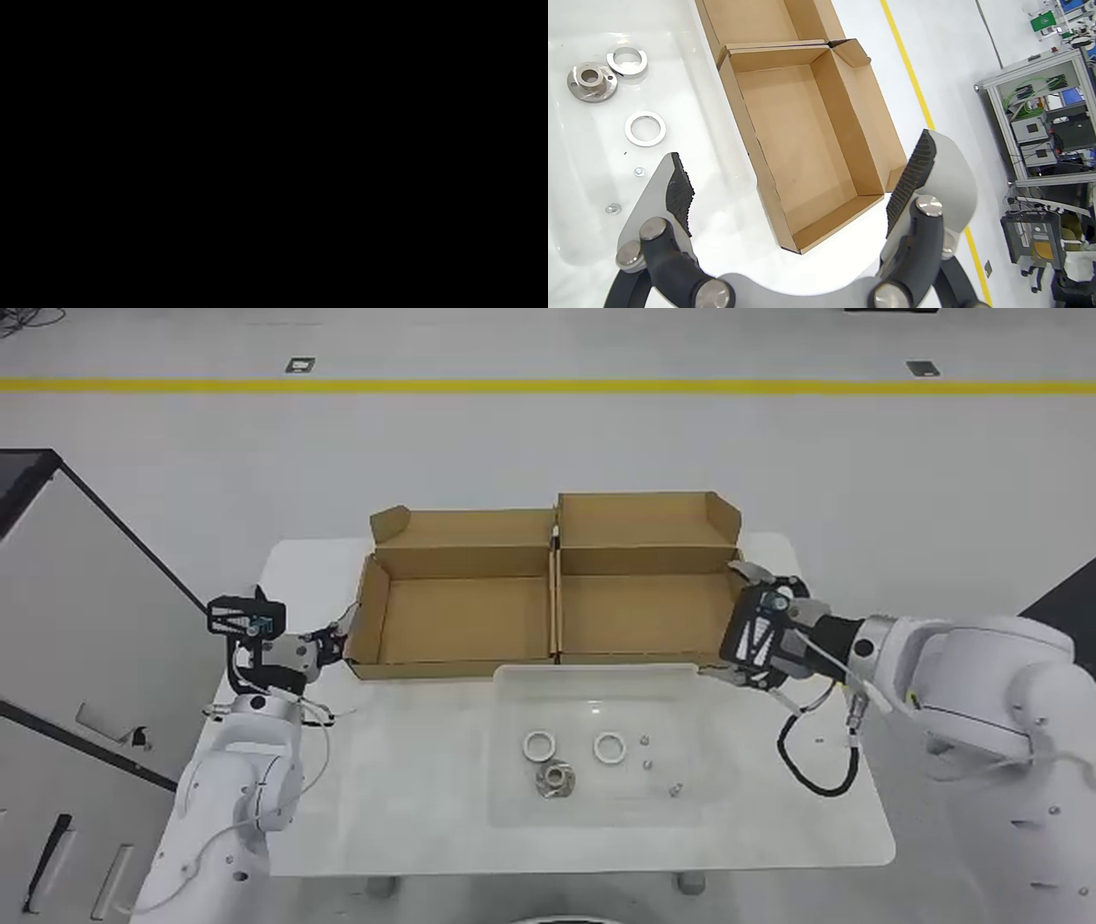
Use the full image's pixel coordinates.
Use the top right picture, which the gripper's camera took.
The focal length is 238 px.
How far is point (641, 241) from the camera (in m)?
0.076
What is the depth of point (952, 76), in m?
2.387
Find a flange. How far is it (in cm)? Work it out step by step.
Pixel: (593, 83)
Endpoints: (592, 62), (592, 103)
Apparent size = 103 - 62 = 41 px
Actual size ≈ 5.3 cm
Distance from the camera = focal length * actual size / apparent size = 238 * 5.3 / 41 = 30.8 cm
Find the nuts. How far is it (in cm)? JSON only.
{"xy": [640, 169], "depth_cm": 32.2}
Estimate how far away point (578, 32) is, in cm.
31.4
